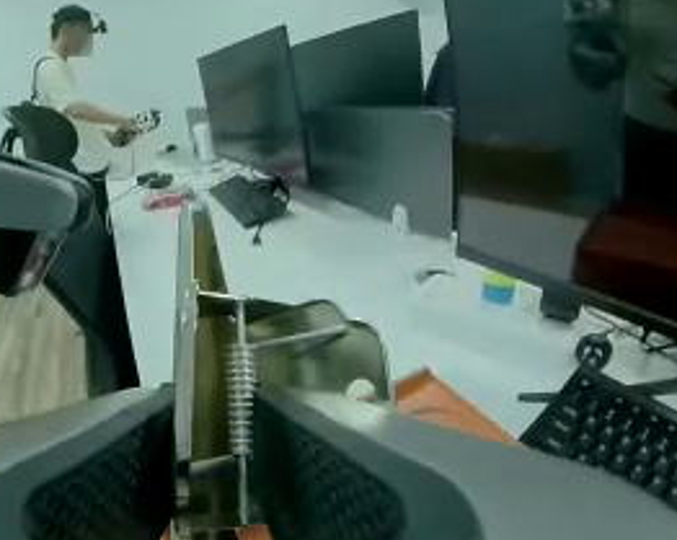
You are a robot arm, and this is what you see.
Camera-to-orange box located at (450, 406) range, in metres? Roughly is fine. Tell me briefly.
0.3 m, roughly.

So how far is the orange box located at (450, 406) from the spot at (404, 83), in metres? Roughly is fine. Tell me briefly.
Roughly 0.8 m in a straight line.

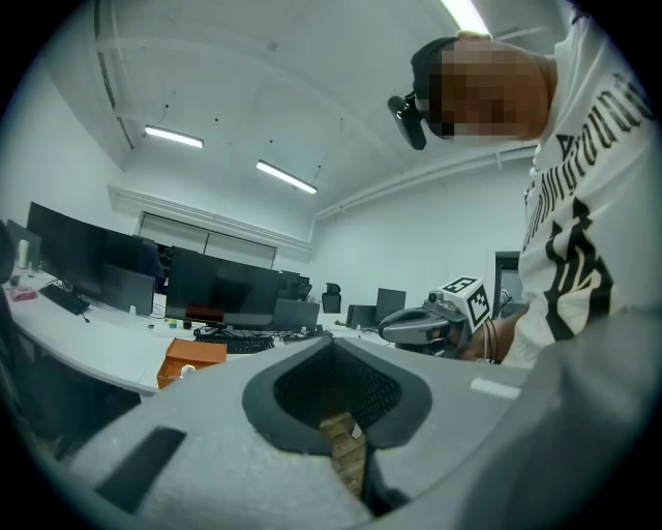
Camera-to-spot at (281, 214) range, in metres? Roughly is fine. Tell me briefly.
3.9 m, roughly.

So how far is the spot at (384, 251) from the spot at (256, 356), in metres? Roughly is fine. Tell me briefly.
Roughly 2.7 m in a straight line.

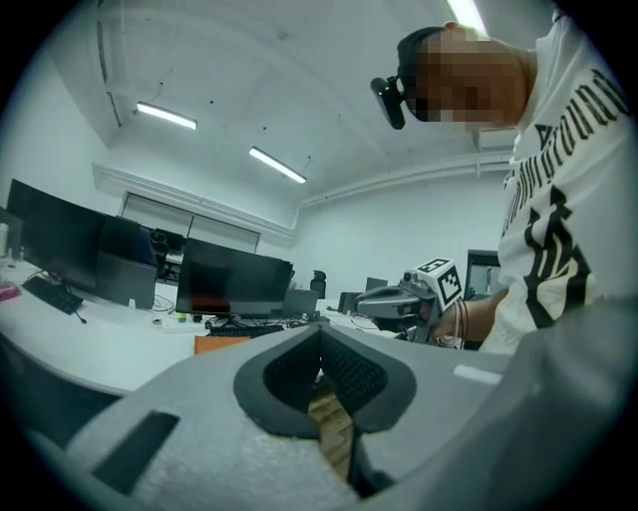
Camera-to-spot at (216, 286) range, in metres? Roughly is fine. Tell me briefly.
0.7 m, roughly.

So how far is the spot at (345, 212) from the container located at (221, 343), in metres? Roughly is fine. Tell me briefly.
Roughly 3.2 m in a straight line.

